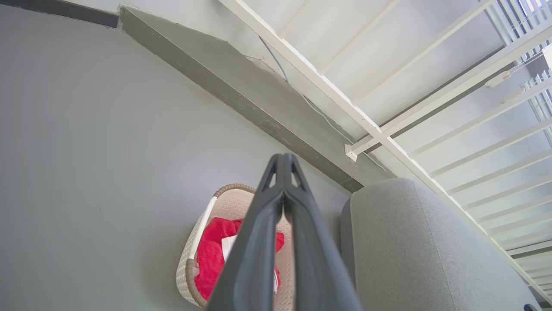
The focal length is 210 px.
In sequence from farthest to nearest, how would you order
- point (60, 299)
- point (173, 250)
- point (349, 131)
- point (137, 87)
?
point (349, 131) > point (137, 87) > point (173, 250) > point (60, 299)

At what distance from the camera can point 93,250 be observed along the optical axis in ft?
1.15

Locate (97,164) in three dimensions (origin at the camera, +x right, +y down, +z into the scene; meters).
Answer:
(-0.364, 0.034, 0.418)

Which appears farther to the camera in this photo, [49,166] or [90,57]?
[90,57]

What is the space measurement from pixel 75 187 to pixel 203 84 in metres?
0.46

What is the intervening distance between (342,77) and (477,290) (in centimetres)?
86.0

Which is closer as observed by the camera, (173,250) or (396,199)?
(173,250)

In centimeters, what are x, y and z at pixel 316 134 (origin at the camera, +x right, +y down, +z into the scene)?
(17.7, -5.9, 90.9)

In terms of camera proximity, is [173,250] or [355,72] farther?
[355,72]

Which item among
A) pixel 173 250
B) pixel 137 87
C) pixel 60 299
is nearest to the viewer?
pixel 60 299

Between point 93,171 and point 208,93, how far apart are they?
416 millimetres

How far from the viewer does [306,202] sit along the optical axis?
0.07 meters

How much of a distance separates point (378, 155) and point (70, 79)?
1.32 metres

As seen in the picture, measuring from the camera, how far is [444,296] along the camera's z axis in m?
0.41

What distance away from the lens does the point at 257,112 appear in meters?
0.76

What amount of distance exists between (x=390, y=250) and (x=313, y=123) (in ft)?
1.87

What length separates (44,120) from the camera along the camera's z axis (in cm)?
39.6

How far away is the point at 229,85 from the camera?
70.5 cm

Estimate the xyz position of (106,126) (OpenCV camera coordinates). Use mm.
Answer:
(-382, -47, 466)

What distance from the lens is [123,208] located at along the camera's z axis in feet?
1.34

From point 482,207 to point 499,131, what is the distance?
0.49m

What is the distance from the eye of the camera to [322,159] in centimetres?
86.2

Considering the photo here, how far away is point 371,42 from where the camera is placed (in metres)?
0.87
